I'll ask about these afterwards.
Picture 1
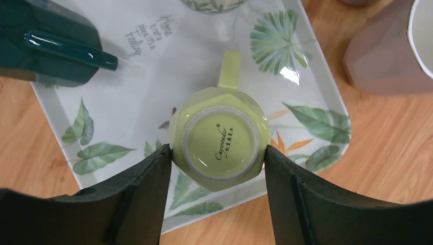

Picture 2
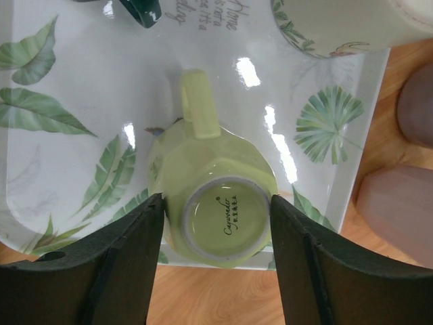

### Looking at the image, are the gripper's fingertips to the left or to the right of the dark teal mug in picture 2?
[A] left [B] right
B

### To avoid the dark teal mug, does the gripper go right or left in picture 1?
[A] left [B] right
B

